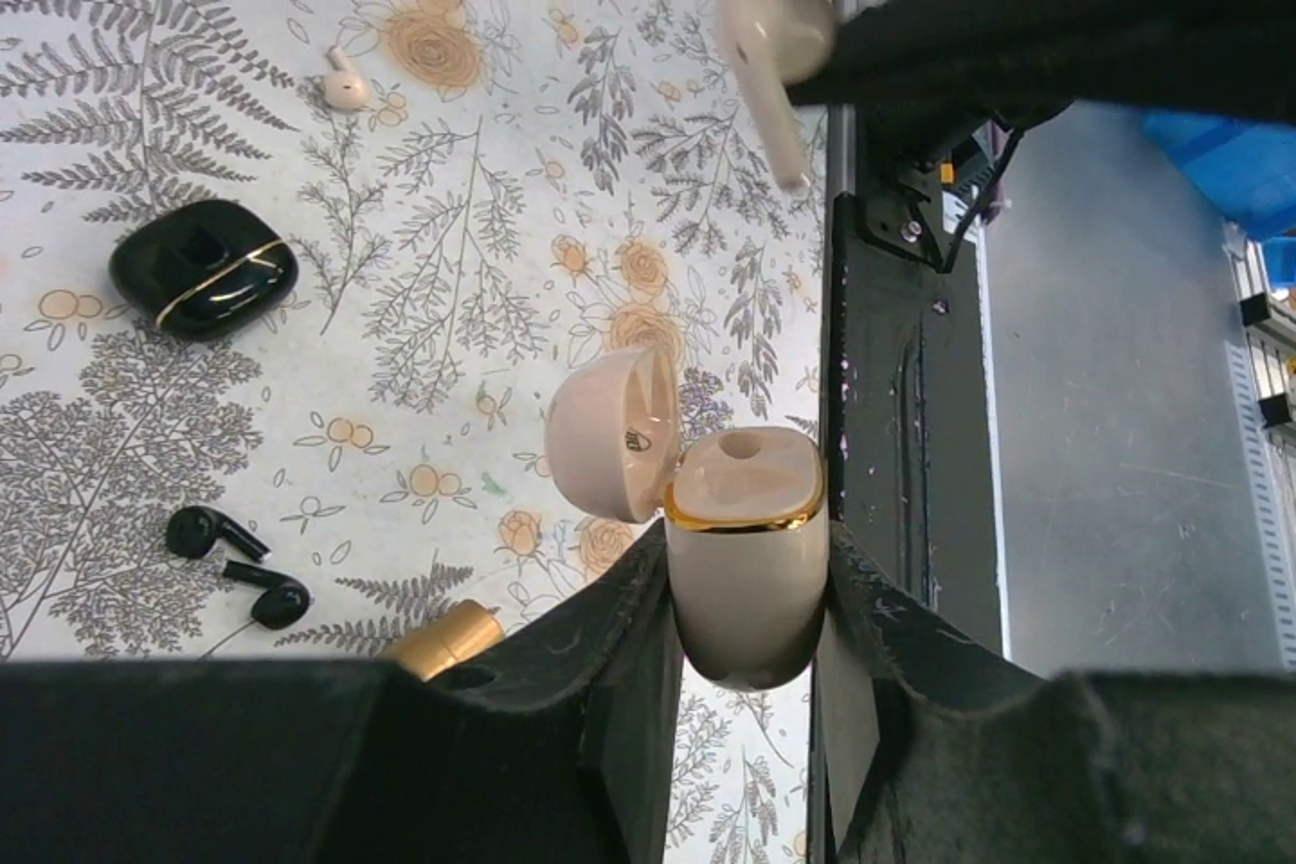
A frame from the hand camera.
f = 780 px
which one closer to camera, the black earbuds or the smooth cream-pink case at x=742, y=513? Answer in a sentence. Out of the black earbuds and the smooth cream-pink case at x=742, y=513, closest to the camera is the smooth cream-pink case.
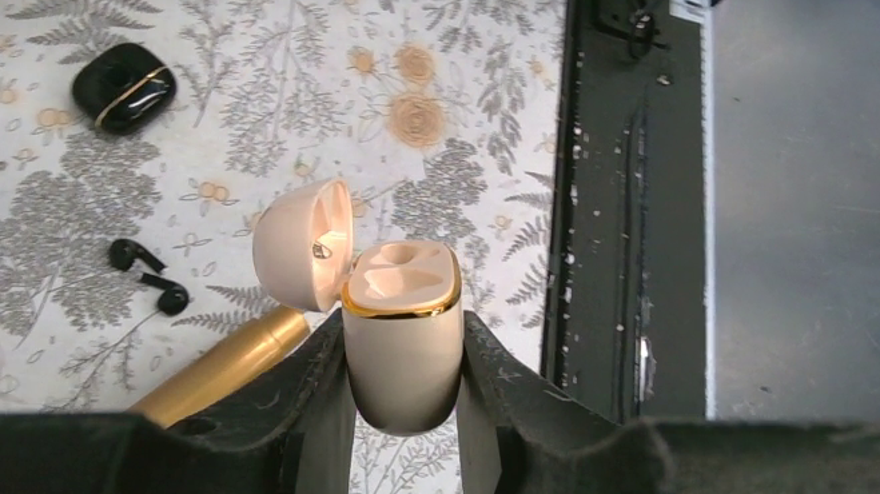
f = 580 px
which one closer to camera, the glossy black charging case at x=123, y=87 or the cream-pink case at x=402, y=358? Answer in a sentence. Out of the glossy black charging case at x=123, y=87 and the cream-pink case at x=402, y=358, closest to the camera is the cream-pink case.
